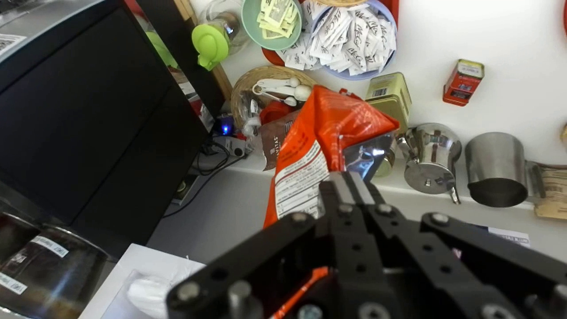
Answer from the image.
A string stretched from the point at (379, 145) to the point at (425, 141) would measure 20.5 inches.
The depth gap between the point at (52, 98) and the farther point at (485, 161) is 7.8 inches.
Relative to the camera, the point at (106, 96) sits at a depth of 19.9 inches.
A straight line from the point at (485, 161) to the point at (21, 22) would be 31.7 inches long.
Between the point at (379, 145) and the point at (425, 141), the object deeper in the scene is the point at (425, 141).
